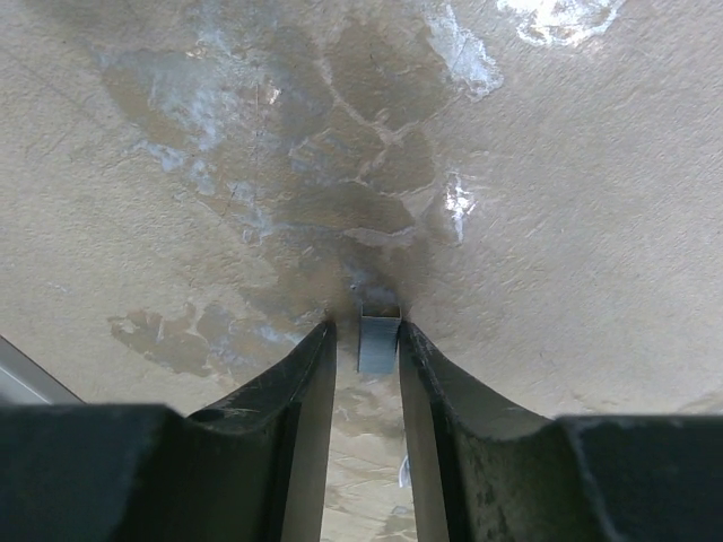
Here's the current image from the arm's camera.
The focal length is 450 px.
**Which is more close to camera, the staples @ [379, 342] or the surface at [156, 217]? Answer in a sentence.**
When the staples @ [379, 342] and the surface at [156, 217] are compared by distance to the camera, the closer is the surface at [156, 217].

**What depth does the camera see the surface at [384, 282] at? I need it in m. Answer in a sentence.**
The scene depth at the surface at [384, 282] is 0.138 m.

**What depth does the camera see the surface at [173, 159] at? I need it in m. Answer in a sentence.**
From the lens, the surface at [173, 159] is about 0.114 m away.

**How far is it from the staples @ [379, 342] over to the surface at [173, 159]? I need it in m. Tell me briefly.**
Straight-line distance, the staples @ [379, 342] to the surface at [173, 159]: 0.083 m.

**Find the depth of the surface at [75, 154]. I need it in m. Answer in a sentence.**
The surface at [75, 154] appears at a camera distance of 0.113 m.

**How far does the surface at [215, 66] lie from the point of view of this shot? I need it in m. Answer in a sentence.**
The camera sees the surface at [215, 66] at a depth of 0.100 m.

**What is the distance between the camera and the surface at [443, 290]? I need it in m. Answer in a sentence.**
The camera is separated from the surface at [443, 290] by 0.140 m.

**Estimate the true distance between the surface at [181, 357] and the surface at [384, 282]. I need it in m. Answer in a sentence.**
The distance separating the surface at [181, 357] and the surface at [384, 282] is roughly 0.079 m.

